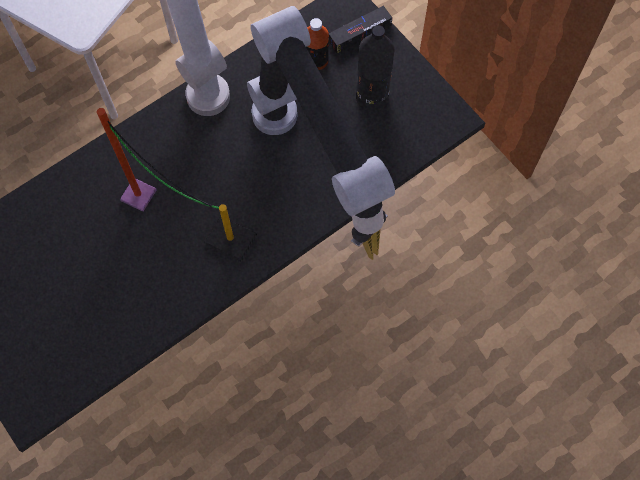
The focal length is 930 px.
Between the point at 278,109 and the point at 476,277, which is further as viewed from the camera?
the point at 476,277

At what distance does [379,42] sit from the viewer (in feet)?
7.34

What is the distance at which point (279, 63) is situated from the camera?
198.8cm

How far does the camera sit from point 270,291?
3.13 m

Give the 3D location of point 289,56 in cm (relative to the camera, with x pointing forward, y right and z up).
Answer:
(196.6, -6.5, 38.9)

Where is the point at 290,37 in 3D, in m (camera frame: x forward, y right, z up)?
(1.975, -0.063, 0.432)

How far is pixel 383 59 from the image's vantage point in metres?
2.27

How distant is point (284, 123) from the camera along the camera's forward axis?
8.001ft

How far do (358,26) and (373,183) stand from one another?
81.1cm

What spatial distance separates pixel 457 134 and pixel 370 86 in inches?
10.90

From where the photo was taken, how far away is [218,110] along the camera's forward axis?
8.113 feet

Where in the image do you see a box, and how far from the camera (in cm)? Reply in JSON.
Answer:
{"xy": [359, 29], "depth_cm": 254.2}

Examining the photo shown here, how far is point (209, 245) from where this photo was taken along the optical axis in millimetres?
2339

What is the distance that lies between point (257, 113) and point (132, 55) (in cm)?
121.7

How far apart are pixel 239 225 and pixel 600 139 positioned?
1.60 meters

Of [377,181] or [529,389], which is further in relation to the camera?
[529,389]

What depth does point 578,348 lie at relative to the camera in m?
3.06

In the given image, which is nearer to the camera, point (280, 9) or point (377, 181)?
point (377, 181)
